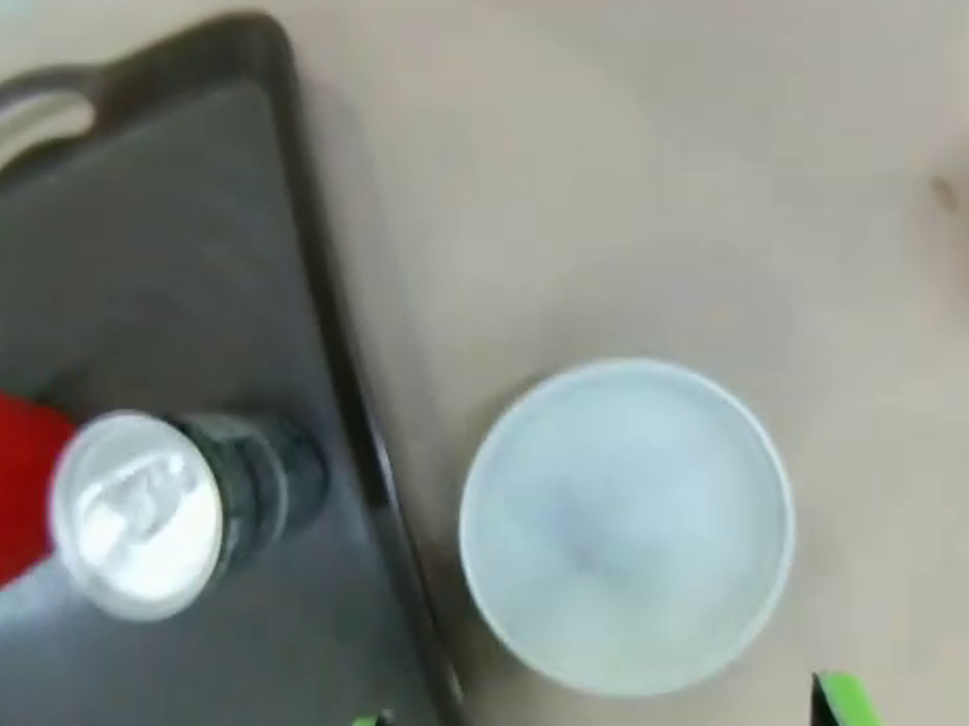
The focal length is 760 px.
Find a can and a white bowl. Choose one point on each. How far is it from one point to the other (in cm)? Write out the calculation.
Can: at (162, 502), depth ≈ 17.5 cm
White bowl: at (628, 510), depth ≈ 29.7 cm
Difference across the image ≈ 12.8 cm
Depth difference = 29.7 - 17.5 = 12.2 cm
Distance = √(difference across the image² + depth difference²) = √(12.8² + 12.2²) = 17.7 cm
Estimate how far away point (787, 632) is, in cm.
30.1
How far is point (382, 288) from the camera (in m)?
0.292
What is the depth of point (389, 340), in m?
0.292
